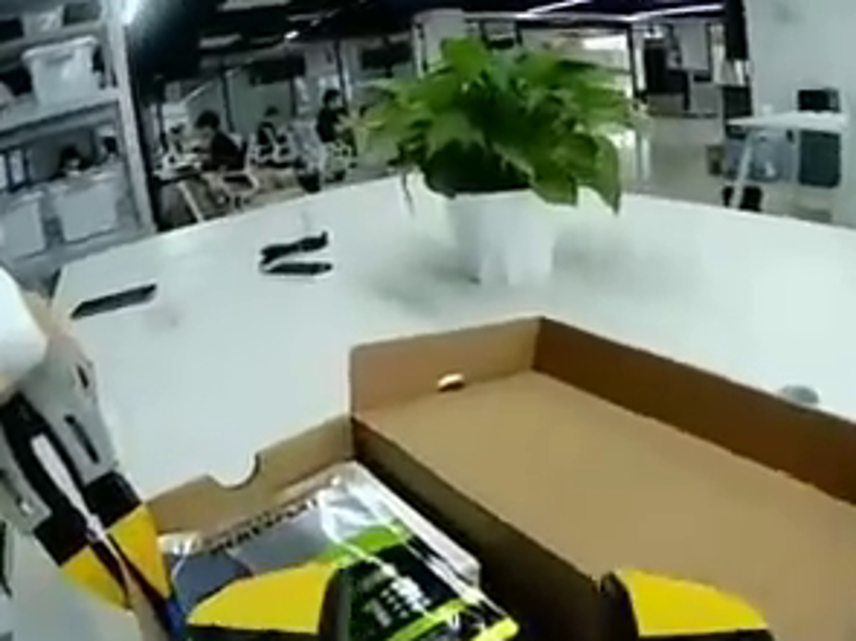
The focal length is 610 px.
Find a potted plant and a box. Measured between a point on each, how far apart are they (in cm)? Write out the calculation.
Potted plant: at (506, 131), depth: about 72.3 cm
Box: at (575, 456), depth: about 31.1 cm
Difference across the image: about 28.8 cm
Depth difference = 72.3 - 31.1 = 41.2 cm
Total distance = sqrt(difference across the image^2 + depth difference^2) = sqrt(28.8^2 + 41.2^2) = 50.3 cm
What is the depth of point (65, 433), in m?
0.244
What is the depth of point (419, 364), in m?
0.377
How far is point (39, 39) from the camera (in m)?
2.372
